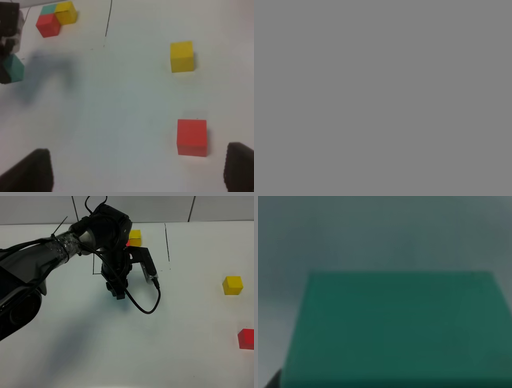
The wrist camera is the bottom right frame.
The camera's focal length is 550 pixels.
From this vantage point, how far off is pixel (482,249)?
[1] 2.1 cm [2] 8.2 cm [3] 16.2 cm [4] 4.2 cm
=> 3
Camera-to-pixel (508,198) range?
[1] 15.4 cm [2] 59.1 cm [3] 7.9 cm [4] 30.2 cm
=> 1
Distance of pixel (360,202) from the lens?
[1] 4.3 cm [2] 2.2 cm [3] 8.2 cm [4] 15.7 cm
=> 4
Please verify whether the lens is less than 7.4 cm from pixel (323,237).
[1] No [2] Yes
=> 1
Is pixel (443,199) more distant from the camera than 7 cm?
[1] Yes [2] No
=> 1
Distance between pixel (323,237) and pixel (360,202) please
=> 1.6 cm.
depth of pixel (503,279)
[1] 36.1 cm [2] 16.6 cm
=> 2
depth from camera for pixel (300,211)
[1] 16.0 cm [2] 28.4 cm
=> 1
